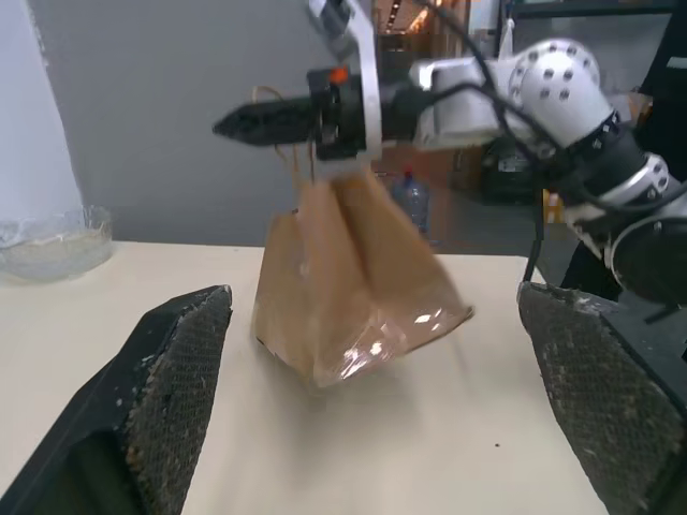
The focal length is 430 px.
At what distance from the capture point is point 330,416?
34.2cm

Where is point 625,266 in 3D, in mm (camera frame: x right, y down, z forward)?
(195, 5, 294)

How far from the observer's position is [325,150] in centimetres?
30.0

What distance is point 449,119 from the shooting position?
288mm

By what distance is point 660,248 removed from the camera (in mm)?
275

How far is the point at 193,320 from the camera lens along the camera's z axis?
0.261 feet

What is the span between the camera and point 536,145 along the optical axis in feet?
0.946

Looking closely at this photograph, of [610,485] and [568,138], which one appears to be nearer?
[610,485]

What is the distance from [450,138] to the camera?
29.6cm

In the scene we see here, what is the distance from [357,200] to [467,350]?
0.729 ft

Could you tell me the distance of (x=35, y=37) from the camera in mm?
679

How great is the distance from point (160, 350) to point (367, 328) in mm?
221

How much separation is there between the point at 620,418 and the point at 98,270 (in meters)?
0.687

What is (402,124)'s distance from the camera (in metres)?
0.293

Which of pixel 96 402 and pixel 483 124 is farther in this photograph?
pixel 483 124

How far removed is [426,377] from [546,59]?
0.266 meters

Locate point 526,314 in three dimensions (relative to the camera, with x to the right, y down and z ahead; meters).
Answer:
(0.043, 0.013, 0.101)

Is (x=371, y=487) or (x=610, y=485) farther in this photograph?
(x=371, y=487)

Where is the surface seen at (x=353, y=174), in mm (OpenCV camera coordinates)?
(6, -53, 269)

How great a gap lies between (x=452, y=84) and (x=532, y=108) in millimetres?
55
